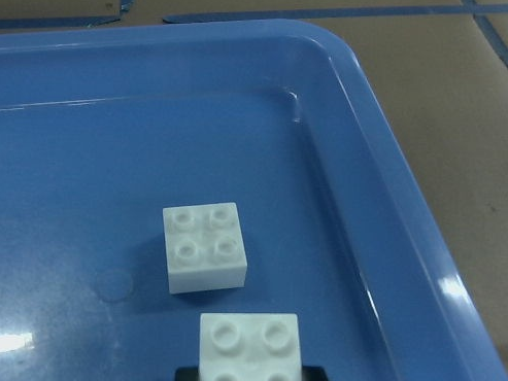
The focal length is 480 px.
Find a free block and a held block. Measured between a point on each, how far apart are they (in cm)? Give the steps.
Free block: at (204, 247), depth ≈ 19.5 cm
Held block: at (250, 364), depth ≈ 14.6 cm
Offset in the image plane ≈ 3.6 cm
Depth offset = 19.5 - 14.6 = 4.9 cm
Distance = √(offset in the image plane² + depth offset²) = √(3.6² + 4.9²) = 6.1 cm
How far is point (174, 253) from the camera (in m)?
0.19
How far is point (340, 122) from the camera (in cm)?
23.7
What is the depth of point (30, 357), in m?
0.19
